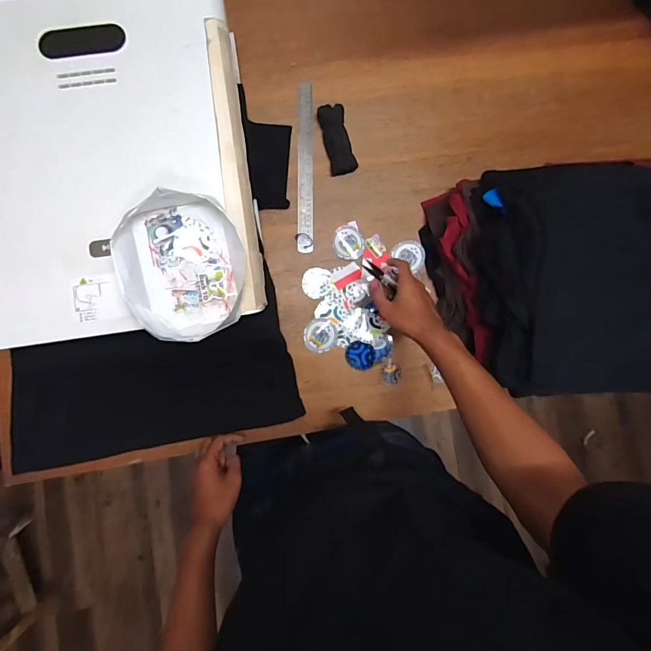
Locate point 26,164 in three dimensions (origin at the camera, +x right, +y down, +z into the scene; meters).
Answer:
(-0.425, -0.230, 0.494)

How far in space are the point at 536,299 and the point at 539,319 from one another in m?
0.029

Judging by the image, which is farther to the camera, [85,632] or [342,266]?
[85,632]

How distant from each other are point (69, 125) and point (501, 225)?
64.7 cm

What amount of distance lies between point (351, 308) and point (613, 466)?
4.716 feet

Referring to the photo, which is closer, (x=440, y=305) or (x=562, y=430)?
(x=440, y=305)

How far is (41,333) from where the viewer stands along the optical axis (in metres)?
0.503

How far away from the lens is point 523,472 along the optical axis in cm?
43.4

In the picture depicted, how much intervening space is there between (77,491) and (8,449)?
0.965 metres

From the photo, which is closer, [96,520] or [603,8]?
[603,8]

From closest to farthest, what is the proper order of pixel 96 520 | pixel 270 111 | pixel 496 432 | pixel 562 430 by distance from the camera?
pixel 496 432 → pixel 270 111 → pixel 96 520 → pixel 562 430

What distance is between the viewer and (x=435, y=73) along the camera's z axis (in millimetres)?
692

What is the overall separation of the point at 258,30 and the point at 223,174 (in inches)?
14.20

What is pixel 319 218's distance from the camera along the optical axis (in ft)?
2.326

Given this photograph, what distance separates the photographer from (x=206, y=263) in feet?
1.701

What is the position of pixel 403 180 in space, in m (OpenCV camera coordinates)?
(0.147, -0.279, 0.714)

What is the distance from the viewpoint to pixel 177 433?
0.651 m

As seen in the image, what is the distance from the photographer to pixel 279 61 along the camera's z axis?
67.9 cm

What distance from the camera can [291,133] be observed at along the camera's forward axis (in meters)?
0.694

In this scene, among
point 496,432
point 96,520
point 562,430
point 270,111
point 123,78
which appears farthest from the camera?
point 562,430

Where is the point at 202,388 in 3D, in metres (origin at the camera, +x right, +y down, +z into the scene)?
(-0.224, 0.112, 0.683)

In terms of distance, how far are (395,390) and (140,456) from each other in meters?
0.478

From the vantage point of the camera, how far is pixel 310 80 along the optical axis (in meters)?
0.691
